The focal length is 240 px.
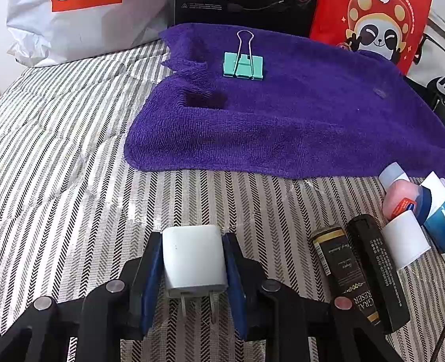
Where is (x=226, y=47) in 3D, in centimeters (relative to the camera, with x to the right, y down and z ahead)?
(1.0, -16.3, 26.7)

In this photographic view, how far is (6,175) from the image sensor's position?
131 millimetres

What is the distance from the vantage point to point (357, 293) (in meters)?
0.106

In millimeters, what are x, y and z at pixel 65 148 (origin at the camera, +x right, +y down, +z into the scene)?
(-119, -25, 156)

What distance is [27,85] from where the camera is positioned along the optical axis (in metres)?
0.210

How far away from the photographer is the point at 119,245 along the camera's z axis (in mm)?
118

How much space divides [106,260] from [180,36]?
0.754ft

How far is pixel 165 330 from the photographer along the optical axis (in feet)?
0.312

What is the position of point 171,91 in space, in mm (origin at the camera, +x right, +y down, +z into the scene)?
(-31, -57, 144)

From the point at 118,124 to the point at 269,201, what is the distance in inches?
5.14

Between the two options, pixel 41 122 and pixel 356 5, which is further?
pixel 356 5

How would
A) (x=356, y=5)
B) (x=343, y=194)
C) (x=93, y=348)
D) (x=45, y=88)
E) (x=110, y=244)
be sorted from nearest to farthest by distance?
(x=93, y=348)
(x=110, y=244)
(x=343, y=194)
(x=45, y=88)
(x=356, y=5)

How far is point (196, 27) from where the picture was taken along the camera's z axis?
0.255 m

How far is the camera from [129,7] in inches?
8.52

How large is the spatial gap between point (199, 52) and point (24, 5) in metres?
0.244

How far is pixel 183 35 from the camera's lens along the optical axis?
8.95 inches

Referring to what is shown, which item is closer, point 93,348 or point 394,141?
point 93,348

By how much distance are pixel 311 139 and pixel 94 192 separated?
14.2 cm

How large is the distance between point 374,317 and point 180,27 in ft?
1.053

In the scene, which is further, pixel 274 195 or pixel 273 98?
pixel 273 98

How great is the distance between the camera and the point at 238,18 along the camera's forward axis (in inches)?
11.42

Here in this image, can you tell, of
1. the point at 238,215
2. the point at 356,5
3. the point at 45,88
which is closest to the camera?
the point at 238,215

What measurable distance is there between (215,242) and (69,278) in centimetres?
7.9
